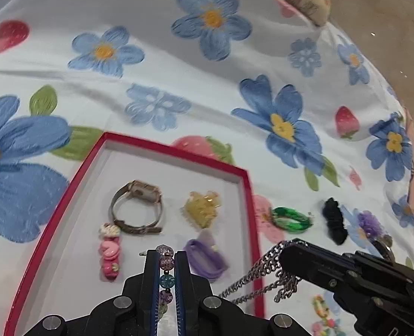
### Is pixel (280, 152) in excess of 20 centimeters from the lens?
Yes.

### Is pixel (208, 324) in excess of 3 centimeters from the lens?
Yes.

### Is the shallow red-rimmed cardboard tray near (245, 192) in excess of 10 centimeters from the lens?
Yes.

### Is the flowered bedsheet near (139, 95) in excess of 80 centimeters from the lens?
No.

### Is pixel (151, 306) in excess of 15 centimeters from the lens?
No.

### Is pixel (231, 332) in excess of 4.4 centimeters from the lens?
Yes.

